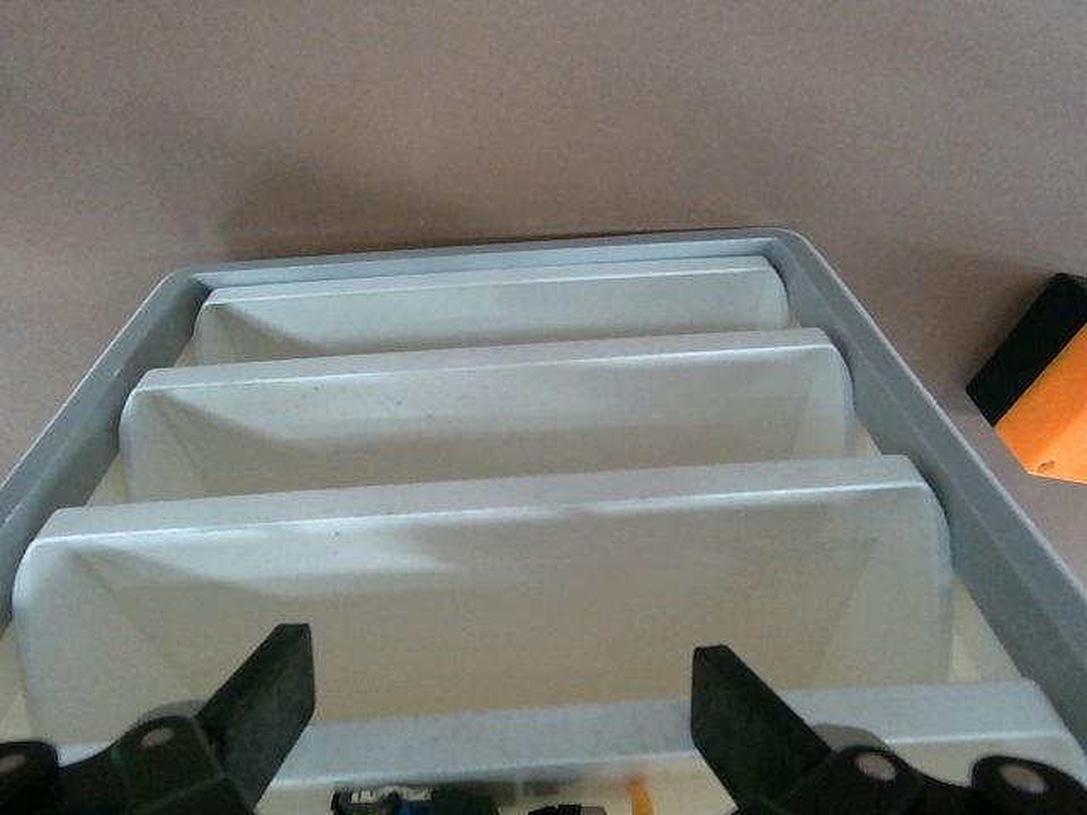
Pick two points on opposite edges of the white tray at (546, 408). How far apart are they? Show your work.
Physical size: about 25.5 cm
Opposite edges: (120, 436), (849, 390)
Size in the image = sqrt((849 - 120)^2 + (436 - 390)^2) = 730 px
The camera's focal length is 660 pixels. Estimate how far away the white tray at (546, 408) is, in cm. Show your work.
Depth = focal length * physical size / size in the image = 660 * 25.5 / 730 = 23.1 cm
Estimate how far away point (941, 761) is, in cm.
9.8
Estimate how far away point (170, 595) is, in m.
0.192
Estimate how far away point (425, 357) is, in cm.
23.7
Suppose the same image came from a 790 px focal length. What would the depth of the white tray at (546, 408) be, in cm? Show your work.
Depth = focal length * physical size / size in the image = 790 * 25.5 / 730 = 27.6 cm
